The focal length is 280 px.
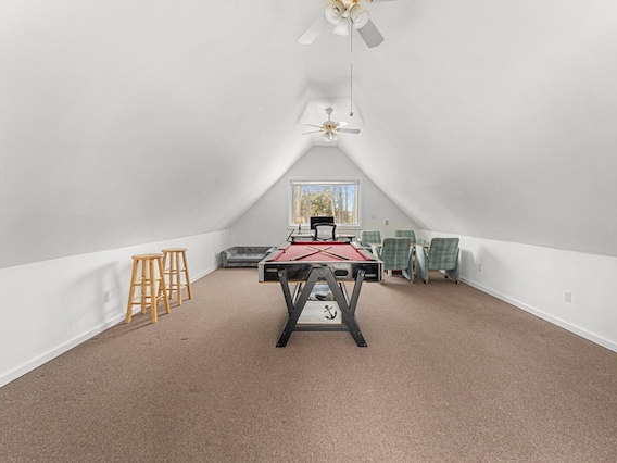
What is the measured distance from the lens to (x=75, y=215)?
2295 millimetres

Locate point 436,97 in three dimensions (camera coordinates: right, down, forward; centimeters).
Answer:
(122, -128, 263)

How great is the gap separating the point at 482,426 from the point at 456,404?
20cm

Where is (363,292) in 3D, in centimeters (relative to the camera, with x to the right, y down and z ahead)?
(87, 96, 439)

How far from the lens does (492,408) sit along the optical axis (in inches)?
68.0

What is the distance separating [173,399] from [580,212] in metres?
3.54

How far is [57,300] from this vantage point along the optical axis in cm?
251

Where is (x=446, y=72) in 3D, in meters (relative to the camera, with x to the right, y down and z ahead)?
(1.16, -1.33, 2.31)

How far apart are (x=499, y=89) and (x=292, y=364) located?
2656mm

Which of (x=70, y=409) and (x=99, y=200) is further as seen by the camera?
(x=99, y=200)

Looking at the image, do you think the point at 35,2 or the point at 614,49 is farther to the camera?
the point at 614,49

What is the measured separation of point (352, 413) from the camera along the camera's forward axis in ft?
5.61

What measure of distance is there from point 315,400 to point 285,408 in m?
0.20

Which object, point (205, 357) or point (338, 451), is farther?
point (205, 357)

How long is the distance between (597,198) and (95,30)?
343cm

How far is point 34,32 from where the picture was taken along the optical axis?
1211mm

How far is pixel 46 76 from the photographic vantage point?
136 centimetres

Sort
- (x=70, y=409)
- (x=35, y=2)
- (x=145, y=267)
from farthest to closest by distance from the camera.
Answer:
(x=145, y=267) → (x=70, y=409) → (x=35, y=2)

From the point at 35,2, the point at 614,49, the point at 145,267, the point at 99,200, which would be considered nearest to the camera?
the point at 35,2

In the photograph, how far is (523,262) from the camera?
11.7 ft

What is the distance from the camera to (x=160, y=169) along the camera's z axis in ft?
8.88

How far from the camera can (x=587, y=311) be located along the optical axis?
2699 mm

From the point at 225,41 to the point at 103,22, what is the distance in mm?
948
